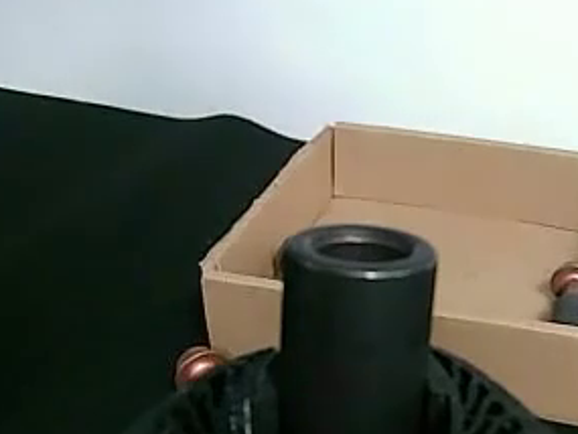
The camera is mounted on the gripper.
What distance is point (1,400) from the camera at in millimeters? around 345 mm
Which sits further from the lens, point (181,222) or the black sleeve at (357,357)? point (181,222)
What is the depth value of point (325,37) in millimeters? around 500 mm
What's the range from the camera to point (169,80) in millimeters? around 553 mm
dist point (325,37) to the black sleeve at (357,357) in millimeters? around 404 mm
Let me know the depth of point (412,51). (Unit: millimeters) around 483 mm
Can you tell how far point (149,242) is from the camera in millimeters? around 446 mm
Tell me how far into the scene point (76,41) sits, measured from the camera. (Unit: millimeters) around 570 mm
